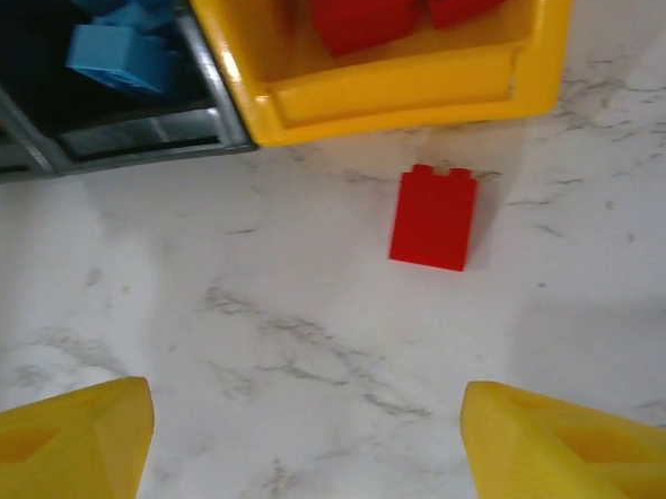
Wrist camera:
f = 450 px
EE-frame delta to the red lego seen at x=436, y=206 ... Right 0.053 meters / up 0.005 meters / forward 0.103 meters
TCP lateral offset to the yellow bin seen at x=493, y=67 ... Right 0.065 meters
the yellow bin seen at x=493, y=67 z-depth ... 0.156 meters
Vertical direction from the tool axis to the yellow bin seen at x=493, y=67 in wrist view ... Up
